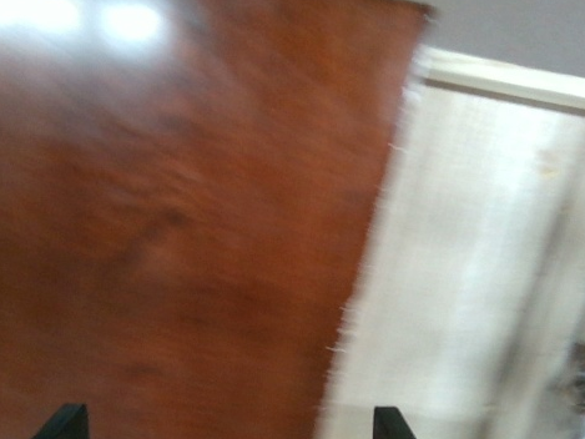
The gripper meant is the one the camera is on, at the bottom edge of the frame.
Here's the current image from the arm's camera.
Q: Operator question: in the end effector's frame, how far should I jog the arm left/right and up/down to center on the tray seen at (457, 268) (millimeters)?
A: right by 146 millimeters and up by 33 millimeters
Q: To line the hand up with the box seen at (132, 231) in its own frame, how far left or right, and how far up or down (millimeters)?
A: left by 55 millimeters and up by 64 millimeters
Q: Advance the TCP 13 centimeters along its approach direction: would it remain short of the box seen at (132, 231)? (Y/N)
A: N
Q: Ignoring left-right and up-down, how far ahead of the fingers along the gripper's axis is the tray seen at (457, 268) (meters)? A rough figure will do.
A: about 0.17 meters
